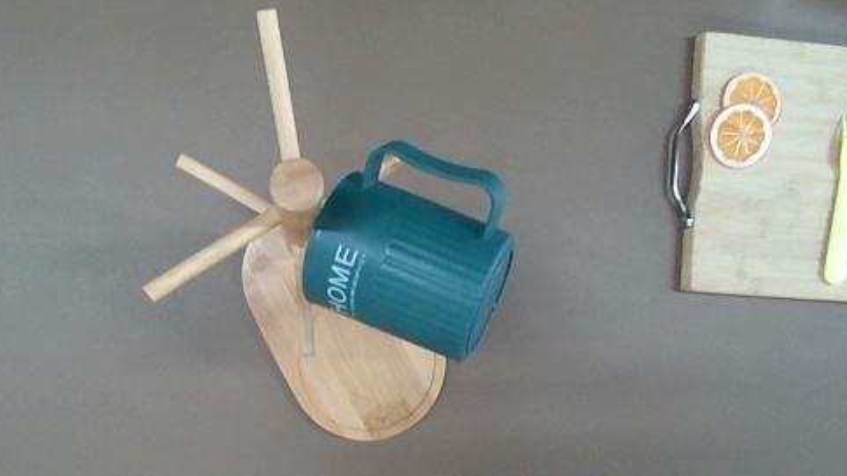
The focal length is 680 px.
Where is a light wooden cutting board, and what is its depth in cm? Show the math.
Pixel: (755, 242)
Opposite edges: (809, 297), (824, 46)
Span in the image = √((824 - 809)² + (297 - 46)²) = 251 px
True span ≈ 23.6 cm
Depth = focal length × true span / span in the image = 680 × 23.6 / 251 = 63.9 cm
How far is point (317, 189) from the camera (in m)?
0.30
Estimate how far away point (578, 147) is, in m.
0.62
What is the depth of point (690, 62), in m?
0.63
